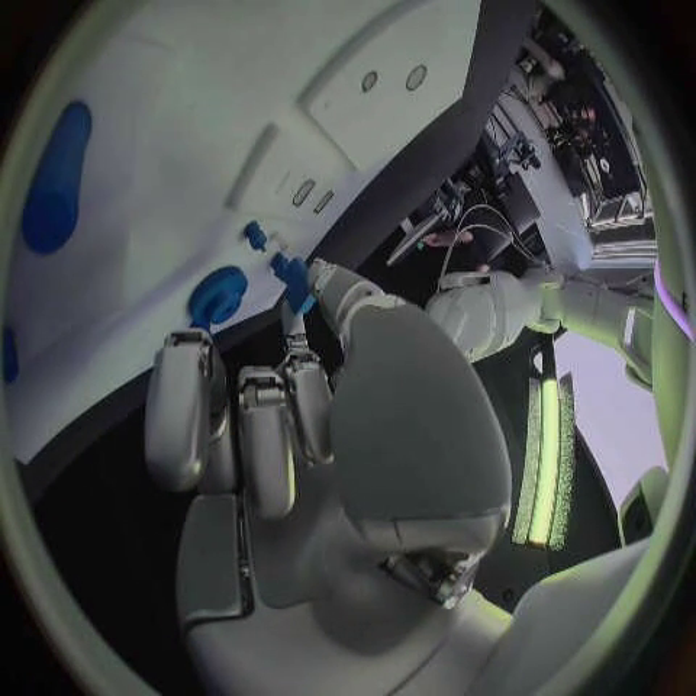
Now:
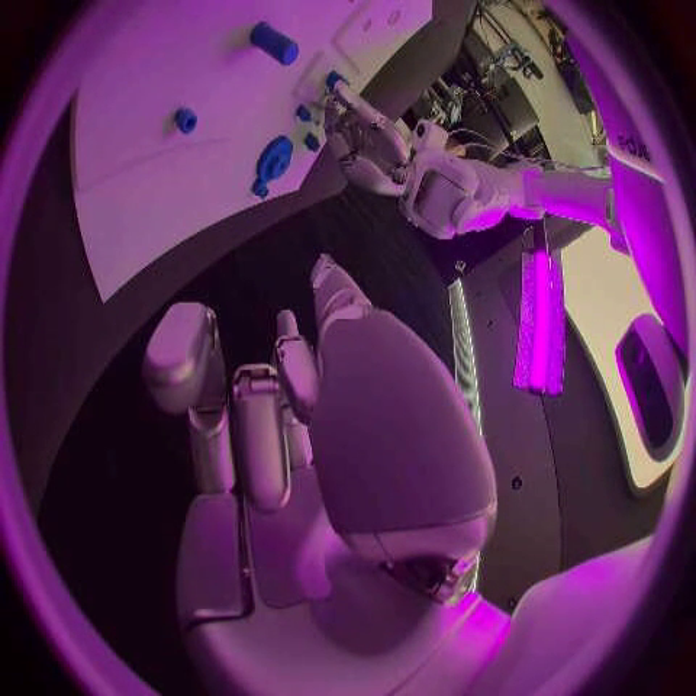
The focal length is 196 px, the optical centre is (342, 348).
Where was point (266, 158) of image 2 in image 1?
[197, 304]
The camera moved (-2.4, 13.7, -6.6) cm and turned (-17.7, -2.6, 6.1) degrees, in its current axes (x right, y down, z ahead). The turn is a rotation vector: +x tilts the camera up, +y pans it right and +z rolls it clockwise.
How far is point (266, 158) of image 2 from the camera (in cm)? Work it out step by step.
Same point in image 1: (197, 304)
Lens distortion: too large to triangulate
Depth ~ 19.7 cm
